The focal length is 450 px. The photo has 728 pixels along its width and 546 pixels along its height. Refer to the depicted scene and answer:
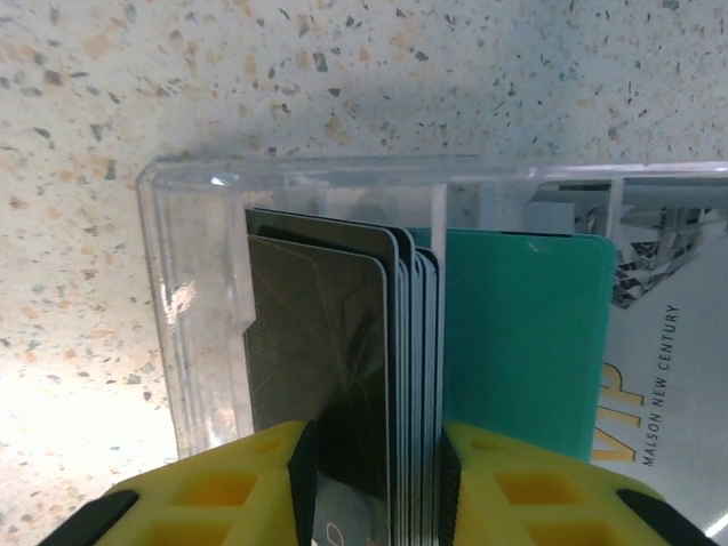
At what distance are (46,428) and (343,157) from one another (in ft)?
0.333

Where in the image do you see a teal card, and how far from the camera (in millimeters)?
[525,330], 90 millimeters

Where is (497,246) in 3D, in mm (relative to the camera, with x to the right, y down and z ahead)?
(27, -5, 91)

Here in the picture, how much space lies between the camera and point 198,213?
0.361 feet

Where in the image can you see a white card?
(662, 343)

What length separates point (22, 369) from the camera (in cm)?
10.5

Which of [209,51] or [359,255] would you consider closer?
[359,255]

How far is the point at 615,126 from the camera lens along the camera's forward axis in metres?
0.148

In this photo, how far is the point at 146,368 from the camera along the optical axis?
4.51 inches

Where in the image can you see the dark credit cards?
(325, 364)

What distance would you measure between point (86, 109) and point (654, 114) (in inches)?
6.75

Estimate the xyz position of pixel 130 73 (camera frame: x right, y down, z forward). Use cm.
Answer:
(-5.2, -4.4, 9.9)

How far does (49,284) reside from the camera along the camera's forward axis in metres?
0.103

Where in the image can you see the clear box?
[194,343]

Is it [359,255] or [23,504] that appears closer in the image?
[359,255]

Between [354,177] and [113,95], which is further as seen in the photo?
[354,177]

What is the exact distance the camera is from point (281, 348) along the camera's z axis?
0.095 m

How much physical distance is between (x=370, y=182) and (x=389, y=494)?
77 millimetres

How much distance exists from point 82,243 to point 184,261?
0.074ft

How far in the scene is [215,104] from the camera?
10.6 centimetres

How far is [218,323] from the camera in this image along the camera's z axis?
11.7 cm
